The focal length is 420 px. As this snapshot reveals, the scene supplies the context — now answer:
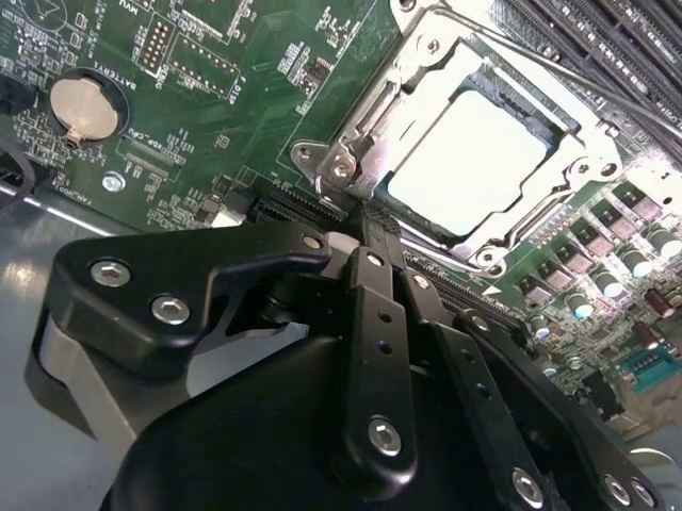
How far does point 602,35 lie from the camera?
0.125 m

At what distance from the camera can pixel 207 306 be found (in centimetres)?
7.8

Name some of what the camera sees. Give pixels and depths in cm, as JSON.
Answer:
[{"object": "cpu", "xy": [474, 160], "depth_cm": 14.2}, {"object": "motherboard socket", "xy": [352, 139], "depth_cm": 14.0}, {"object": "coin battery", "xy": [86, 106], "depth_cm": 13.1}]

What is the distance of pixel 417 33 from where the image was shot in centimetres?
12.2

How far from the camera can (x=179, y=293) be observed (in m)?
0.077

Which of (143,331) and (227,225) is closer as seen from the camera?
(143,331)

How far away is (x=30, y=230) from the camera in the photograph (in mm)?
144

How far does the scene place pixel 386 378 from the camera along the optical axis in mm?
77

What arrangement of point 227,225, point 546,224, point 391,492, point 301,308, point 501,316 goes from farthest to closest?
point 501,316 → point 546,224 → point 227,225 → point 301,308 → point 391,492

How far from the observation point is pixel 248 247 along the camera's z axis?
99 mm

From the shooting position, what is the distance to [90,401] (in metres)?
0.069

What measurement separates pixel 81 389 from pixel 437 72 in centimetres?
12.0

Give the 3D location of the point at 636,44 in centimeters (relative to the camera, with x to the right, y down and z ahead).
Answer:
(9.0, -6.3, 12.7)

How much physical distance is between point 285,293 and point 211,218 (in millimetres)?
68

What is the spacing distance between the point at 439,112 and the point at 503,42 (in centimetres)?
2.7

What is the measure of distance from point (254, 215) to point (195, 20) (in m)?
0.063

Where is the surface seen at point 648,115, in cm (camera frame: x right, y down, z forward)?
(10.4, -4.6, 14.0)

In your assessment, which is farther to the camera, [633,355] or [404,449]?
[633,355]
